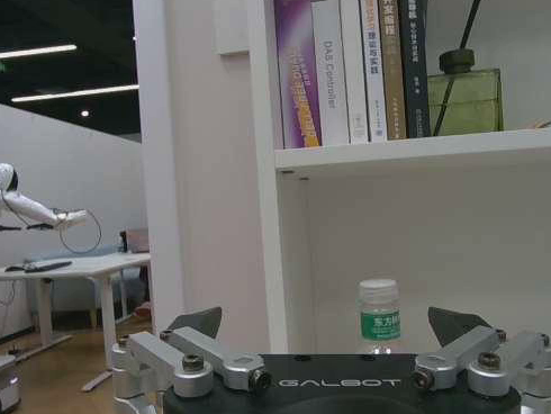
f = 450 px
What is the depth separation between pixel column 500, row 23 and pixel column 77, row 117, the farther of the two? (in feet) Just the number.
19.9
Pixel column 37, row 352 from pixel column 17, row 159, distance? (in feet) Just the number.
5.6
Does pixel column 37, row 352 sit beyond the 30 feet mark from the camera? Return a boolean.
false
